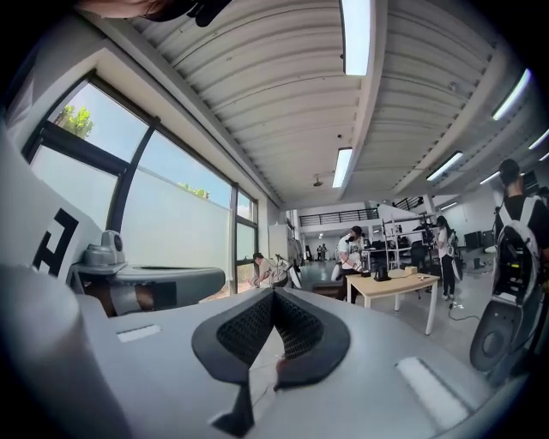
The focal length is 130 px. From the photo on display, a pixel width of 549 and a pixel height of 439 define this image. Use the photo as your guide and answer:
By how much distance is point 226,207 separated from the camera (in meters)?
2.134

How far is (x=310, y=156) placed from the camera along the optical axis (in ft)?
6.835

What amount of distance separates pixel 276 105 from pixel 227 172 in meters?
1.267

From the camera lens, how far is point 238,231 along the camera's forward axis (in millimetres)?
2444

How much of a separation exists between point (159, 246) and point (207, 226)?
0.713m

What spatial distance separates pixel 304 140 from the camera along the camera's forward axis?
1735mm

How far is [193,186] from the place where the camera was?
1.492 meters

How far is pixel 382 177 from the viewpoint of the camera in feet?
8.330

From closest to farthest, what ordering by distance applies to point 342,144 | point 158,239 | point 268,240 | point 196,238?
1. point 158,239
2. point 196,238
3. point 342,144
4. point 268,240

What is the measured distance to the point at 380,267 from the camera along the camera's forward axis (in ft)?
4.424

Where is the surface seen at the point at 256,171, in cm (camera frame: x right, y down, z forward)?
(-36.2, -99.4, 236.8)

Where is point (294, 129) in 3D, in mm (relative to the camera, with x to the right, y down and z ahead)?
(269, -1294, 1550)

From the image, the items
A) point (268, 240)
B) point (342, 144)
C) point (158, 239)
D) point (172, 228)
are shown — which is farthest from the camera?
point (268, 240)

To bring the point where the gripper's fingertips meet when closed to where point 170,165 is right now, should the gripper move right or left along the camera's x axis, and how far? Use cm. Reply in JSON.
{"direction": "left", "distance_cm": 117.0}

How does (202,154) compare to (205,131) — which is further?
(202,154)

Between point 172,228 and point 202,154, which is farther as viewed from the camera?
point 202,154

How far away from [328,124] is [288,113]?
0.562 metres

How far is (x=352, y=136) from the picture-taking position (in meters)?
1.545

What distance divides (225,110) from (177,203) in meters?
1.230

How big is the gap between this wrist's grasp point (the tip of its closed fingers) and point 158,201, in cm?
150.7

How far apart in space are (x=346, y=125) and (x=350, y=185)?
1.933 m

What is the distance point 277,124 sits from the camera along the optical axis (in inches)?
57.74

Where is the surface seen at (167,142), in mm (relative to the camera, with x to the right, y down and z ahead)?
(-1224, -928, 1089)

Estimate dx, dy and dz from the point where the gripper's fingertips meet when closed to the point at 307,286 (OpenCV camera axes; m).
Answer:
(0.961, 1.797, 3.447)

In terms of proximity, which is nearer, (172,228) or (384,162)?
(172,228)

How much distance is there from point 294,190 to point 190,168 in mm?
2499

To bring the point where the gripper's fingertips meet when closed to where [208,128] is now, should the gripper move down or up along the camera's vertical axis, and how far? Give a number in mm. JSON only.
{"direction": "up", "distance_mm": 1191}
